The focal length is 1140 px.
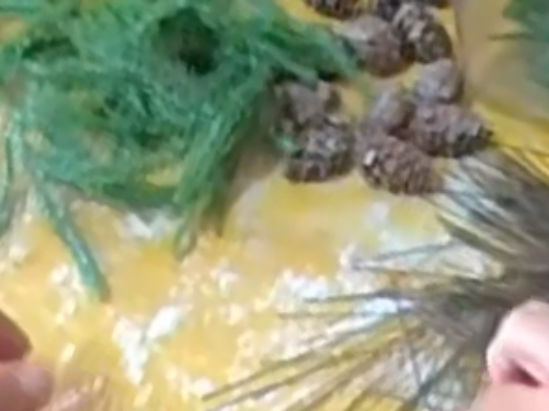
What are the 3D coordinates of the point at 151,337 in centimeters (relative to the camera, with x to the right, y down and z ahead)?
(-4.9, 5.3, 45.8)

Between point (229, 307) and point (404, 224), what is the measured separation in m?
0.08

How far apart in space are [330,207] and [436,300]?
7.1 centimetres

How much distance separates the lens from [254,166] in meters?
0.52

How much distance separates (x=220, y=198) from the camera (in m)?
0.50

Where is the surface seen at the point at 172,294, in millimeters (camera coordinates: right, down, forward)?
(-42, 37, 473)

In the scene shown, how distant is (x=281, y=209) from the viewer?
502mm

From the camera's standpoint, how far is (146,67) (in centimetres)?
49.0

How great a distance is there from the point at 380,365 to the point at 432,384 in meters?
0.02

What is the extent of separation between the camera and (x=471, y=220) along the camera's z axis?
482mm

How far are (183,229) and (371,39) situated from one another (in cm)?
13.2

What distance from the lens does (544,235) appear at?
1.549ft

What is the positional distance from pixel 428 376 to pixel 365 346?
0.03 m

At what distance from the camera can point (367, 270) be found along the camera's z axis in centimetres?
47.3

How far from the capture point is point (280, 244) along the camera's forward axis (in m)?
0.49

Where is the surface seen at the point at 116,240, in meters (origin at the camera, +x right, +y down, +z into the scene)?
(-0.068, 0.016, 0.495)

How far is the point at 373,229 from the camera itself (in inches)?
19.19
